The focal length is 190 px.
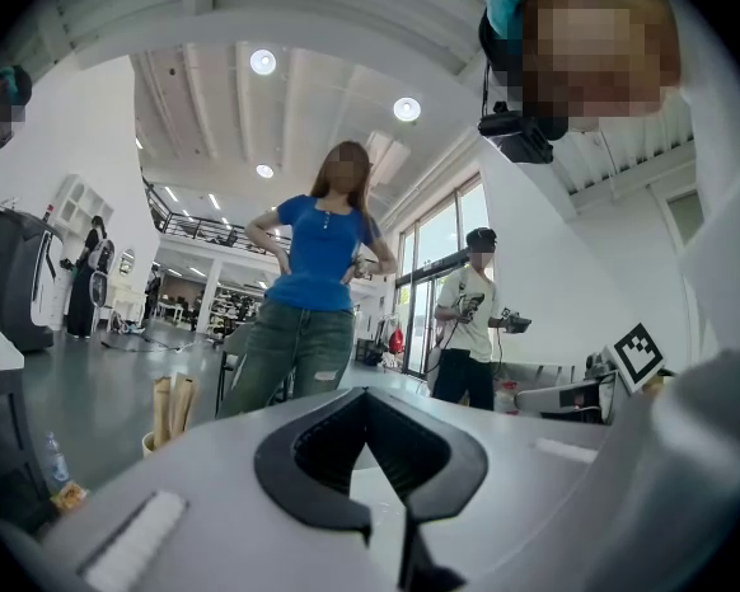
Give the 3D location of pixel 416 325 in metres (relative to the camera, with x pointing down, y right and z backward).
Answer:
(0.756, 1.172, -4.754)

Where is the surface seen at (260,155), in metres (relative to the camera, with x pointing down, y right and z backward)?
(-4.942, -3.815, -5.218)

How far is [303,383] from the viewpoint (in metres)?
0.56

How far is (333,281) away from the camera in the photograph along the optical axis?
646 mm

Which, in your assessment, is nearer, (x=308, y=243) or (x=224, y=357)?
(x=308, y=243)

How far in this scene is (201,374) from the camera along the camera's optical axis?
1.79 meters

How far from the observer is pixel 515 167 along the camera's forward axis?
243.1 cm

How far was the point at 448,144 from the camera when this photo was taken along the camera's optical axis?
12.869 ft

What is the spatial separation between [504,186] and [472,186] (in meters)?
1.35

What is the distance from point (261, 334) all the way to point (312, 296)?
7.86 inches

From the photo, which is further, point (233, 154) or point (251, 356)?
point (233, 154)

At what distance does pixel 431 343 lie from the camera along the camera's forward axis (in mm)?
4078

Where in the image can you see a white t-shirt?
(471, 328)

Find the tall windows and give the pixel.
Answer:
[415,278]

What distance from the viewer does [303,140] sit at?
470.7 centimetres

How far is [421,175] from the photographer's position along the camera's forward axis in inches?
174.93

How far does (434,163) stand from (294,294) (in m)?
5.02

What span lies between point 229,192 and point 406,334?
786.3 centimetres

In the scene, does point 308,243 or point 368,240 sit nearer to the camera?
point 308,243
